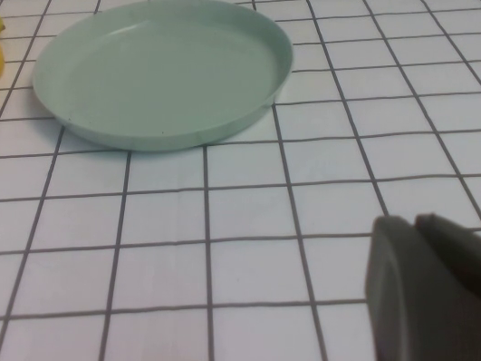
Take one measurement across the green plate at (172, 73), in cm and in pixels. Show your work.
Actual size ≈ 18.1 cm
Opposite edges: (33, 74), (287, 74)
Size in pixels = 287 - 33 = 254 px
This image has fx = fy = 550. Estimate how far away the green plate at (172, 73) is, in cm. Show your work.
Depth = focal length × actual size / size in pixels = 550 × 18.1 / 254 = 39.2 cm
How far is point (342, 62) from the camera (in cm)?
42.1
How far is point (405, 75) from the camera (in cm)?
40.3
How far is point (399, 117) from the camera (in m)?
0.366
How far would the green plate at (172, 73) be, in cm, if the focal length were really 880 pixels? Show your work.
Depth = focal length × actual size / size in pixels = 880 × 18.1 / 254 = 62.7 cm
